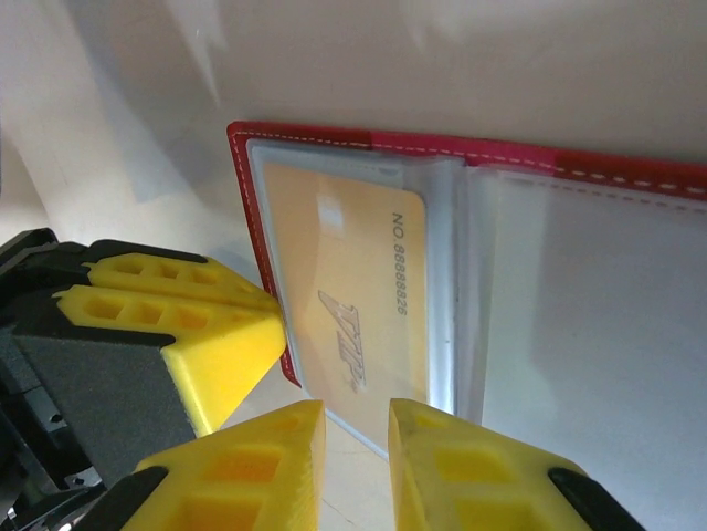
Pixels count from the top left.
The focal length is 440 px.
[INFO] point (611, 185)-to-point (266, 289) depth gap: 9.1 cm
[INFO] range to point (498, 238): 8.7 cm
[INFO] depth to point (486, 74): 7.5 cm
[INFO] point (611, 185) to point (503, 282) dist: 3.0 cm
[INFO] point (583, 480) depth (from camera): 6.0 cm
[INFO] point (503, 282) distance from viewpoint: 9.0 cm
